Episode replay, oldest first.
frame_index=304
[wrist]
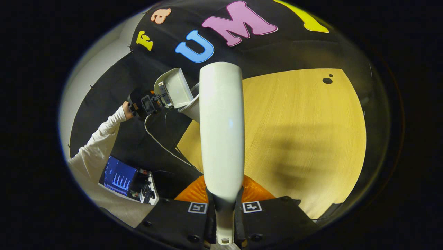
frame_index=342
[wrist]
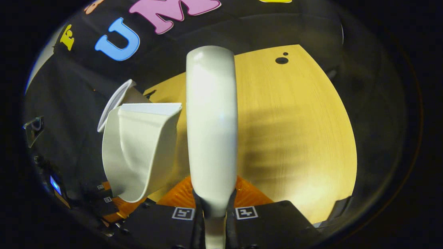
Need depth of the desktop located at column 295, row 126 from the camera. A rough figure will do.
It's 31 cm away.
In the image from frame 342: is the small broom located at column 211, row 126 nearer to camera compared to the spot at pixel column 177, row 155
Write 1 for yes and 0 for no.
1
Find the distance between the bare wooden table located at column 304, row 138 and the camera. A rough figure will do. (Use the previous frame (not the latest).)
Roughly 30 cm from the viewpoint.
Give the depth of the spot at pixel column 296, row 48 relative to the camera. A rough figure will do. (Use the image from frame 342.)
Around 46 cm.
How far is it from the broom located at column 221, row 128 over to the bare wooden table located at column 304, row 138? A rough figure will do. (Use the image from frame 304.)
Somewhere around 36 cm.
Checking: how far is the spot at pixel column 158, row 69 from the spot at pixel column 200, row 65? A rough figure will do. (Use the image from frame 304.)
That's roughly 47 cm.
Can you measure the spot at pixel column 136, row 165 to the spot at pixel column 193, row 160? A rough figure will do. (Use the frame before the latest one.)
The distance is about 108 cm.
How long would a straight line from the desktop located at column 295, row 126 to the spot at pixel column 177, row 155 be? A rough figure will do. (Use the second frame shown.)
Looks like 38 cm.
